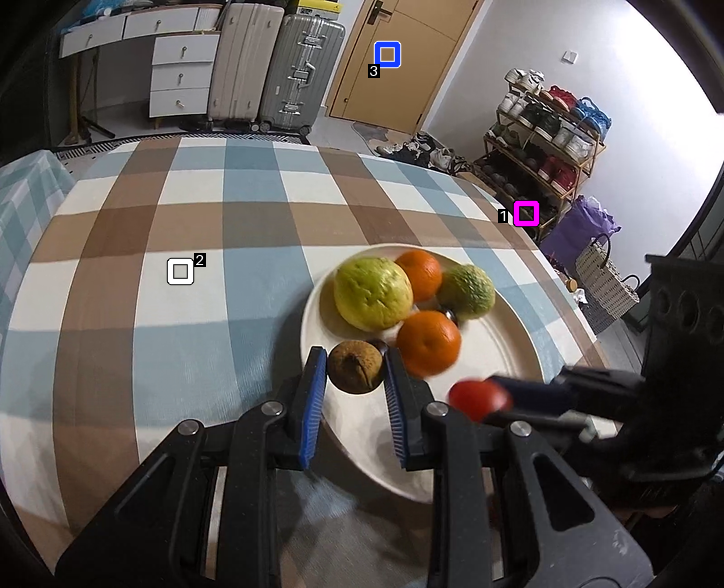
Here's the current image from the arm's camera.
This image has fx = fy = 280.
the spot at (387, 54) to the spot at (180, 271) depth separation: 141.7 centimeters.
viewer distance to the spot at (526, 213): 133.0 centimeters.
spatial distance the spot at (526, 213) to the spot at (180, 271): 163.9 centimeters.
